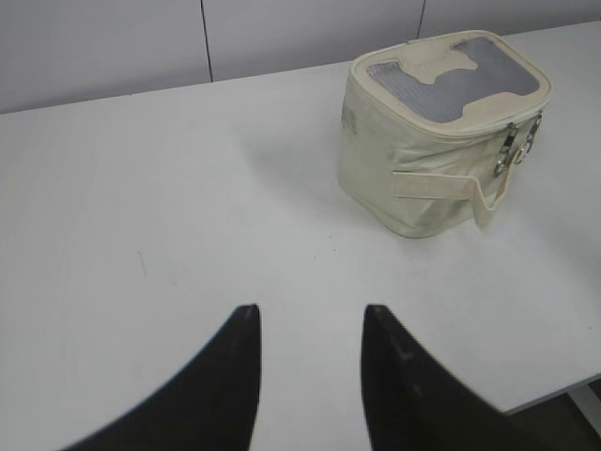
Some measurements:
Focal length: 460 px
<question>What's the depth of the bag at [441, 141] in this frame? Give it in cm.</question>
<answer>38</answer>
<question>How far does the camera sit from point [113, 287]? Give it in cm.</question>
<answer>43</answer>
<question>What is the depth separation between point [358, 176] and point [100, 128], the farther of the two? Give it in cm.</question>
<answer>11</answer>
<question>Report the depth value at point [177, 92]. Give it in cm.</question>
<answer>65</answer>
<question>how far is it point [580, 425] to the bag at [441, 141]
Give it in cm.</question>
<answer>27</answer>
